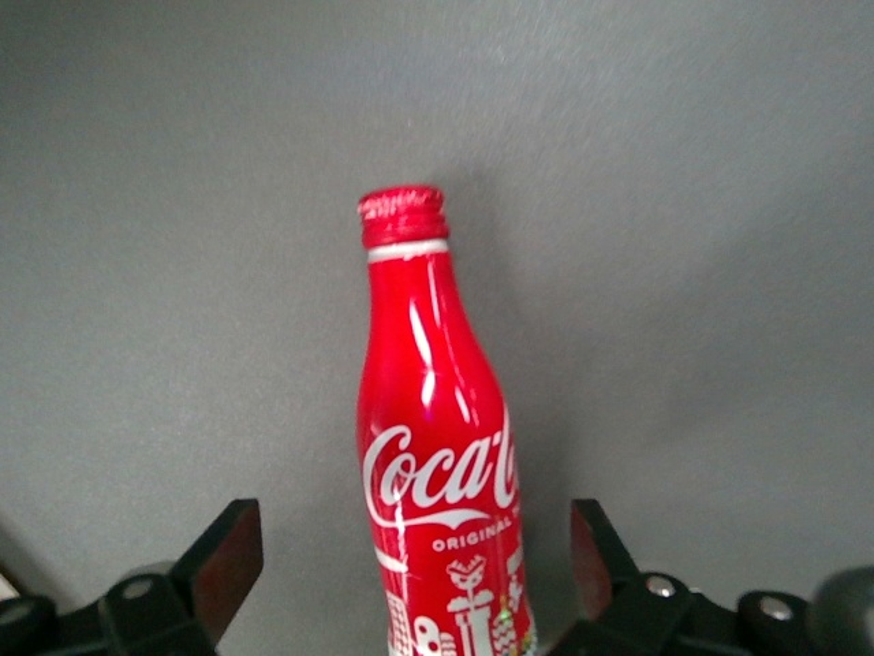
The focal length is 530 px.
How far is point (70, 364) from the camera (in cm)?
21.7
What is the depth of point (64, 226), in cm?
21.2
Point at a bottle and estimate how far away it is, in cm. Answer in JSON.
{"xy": [440, 465], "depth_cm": 14.6}
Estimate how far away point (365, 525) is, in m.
0.213
